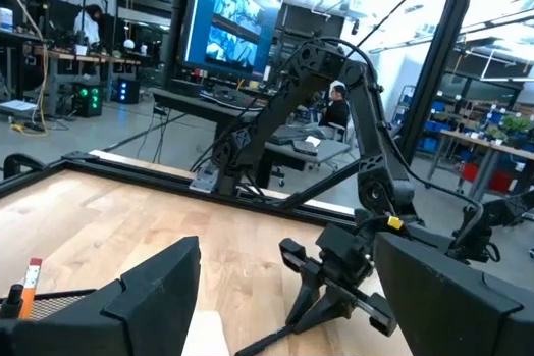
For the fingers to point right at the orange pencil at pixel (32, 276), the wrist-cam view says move down.
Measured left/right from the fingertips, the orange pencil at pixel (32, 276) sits 16 cm to the left.
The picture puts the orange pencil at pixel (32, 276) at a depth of 21 cm.
